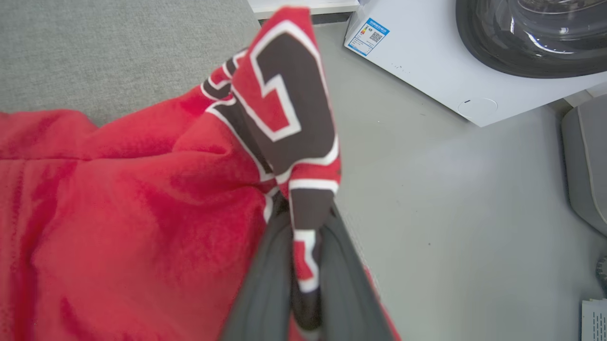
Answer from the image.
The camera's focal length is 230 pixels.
Distance of the white washing machine at 427,61 from the lens? -> Maybe 673 millimeters.
Tell me: the spot at pixel 365,197 or the spot at pixel 336,66, which is nearer the camera? -> It looks like the spot at pixel 365,197 is nearer.
depth from camera for the spot at pixel 493,29 -> Roughly 496 millimeters.
For this image, determine the depth of the grey floor at 450,227. -> Around 674 millimeters.
Camera-to-spot at pixel 456,29 range? -> Around 569 millimeters.
